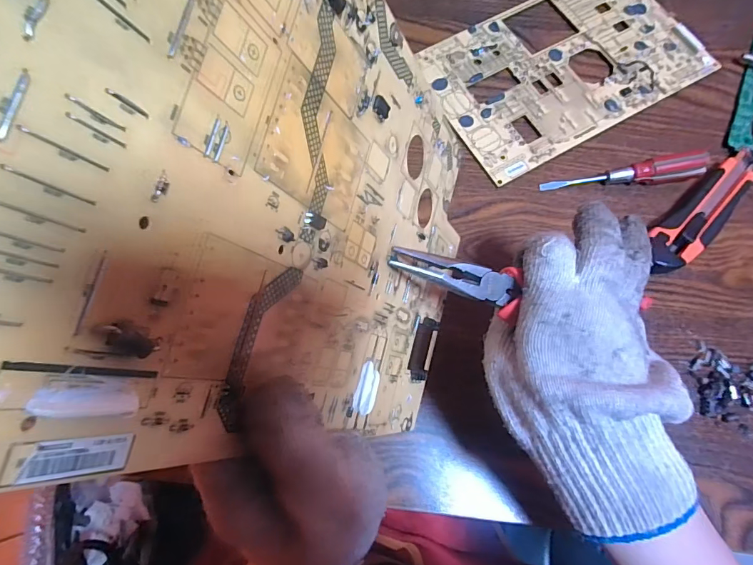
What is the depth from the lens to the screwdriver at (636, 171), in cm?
38.3
